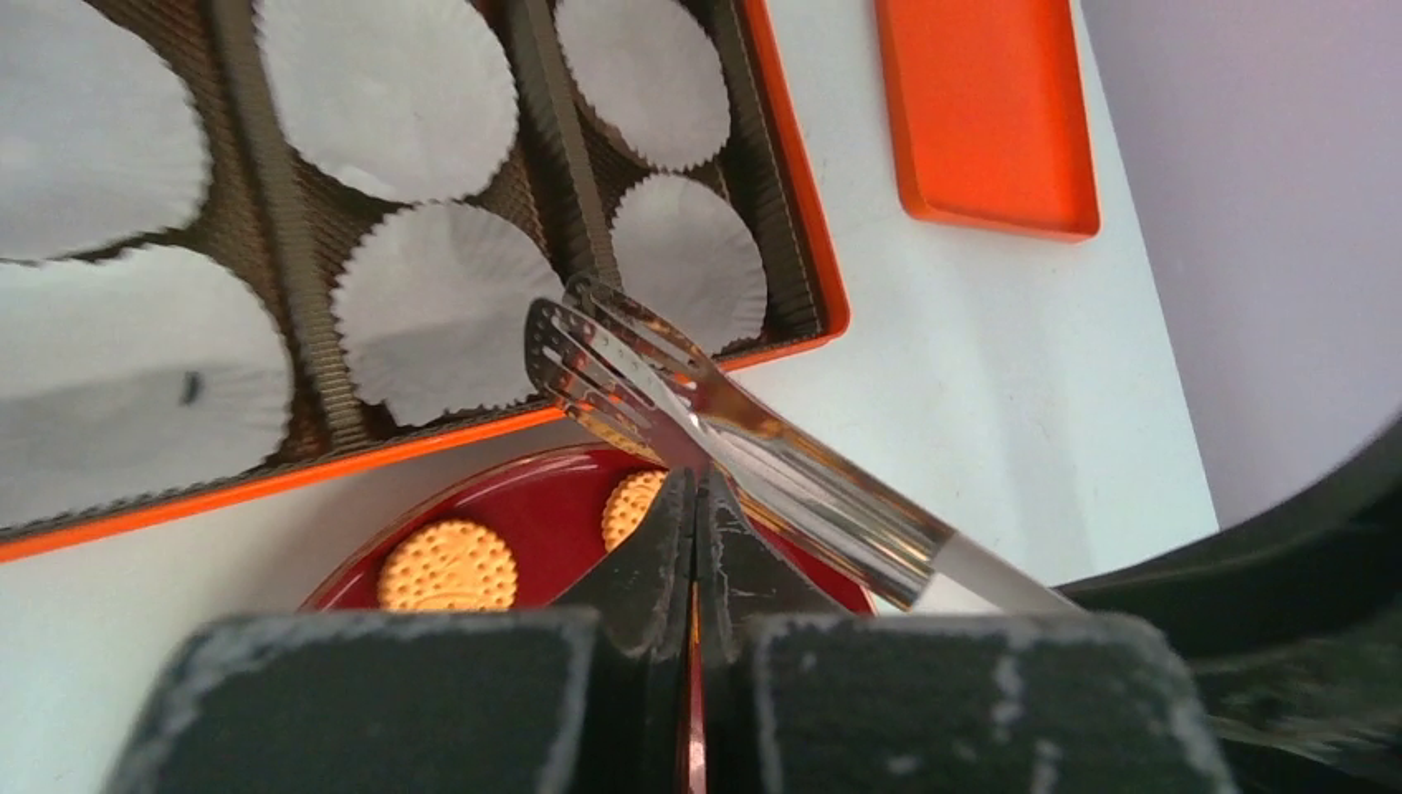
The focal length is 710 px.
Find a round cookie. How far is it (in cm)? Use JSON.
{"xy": [450, 569], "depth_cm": 26.3}
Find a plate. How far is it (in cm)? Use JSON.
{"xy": [508, 497], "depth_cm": 28.6}
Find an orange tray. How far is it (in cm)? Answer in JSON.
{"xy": [986, 103], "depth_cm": 49.6}
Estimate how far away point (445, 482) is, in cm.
27.8
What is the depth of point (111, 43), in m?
0.229
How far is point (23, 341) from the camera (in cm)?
21.0
